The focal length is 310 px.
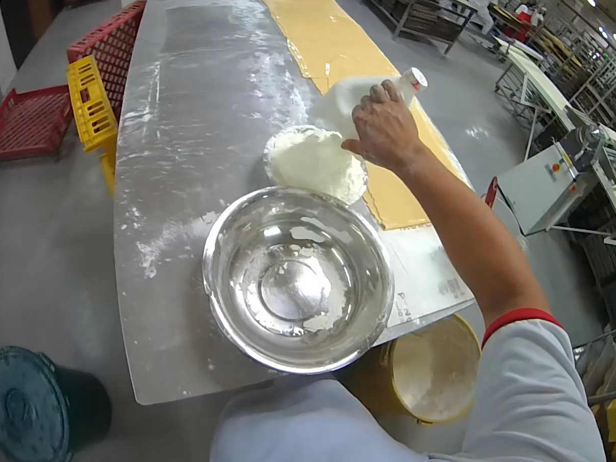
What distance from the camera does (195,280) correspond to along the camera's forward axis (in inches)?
24.20

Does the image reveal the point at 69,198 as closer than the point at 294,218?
No

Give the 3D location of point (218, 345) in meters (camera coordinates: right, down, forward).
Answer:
(-0.174, 0.221, 0.564)

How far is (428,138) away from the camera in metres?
1.011

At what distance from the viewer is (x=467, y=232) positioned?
34.5cm

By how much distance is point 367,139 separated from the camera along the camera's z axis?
44.6 cm

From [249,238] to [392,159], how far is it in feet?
1.114

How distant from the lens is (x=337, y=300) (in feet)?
2.155

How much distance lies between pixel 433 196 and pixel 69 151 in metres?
2.366

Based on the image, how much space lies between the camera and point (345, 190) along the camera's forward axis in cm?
71.7

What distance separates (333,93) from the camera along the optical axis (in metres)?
0.511

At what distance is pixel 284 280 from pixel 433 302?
0.368 m

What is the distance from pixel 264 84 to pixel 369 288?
0.742 metres

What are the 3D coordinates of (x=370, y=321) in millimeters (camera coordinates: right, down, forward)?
(116, 168, 561)

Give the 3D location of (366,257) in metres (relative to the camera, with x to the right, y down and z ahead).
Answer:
(0.119, 0.055, 0.636)

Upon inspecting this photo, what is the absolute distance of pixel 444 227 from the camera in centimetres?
38.1

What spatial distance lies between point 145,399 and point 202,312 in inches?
8.50

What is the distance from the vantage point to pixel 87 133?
0.913 meters

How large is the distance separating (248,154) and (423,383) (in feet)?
4.414
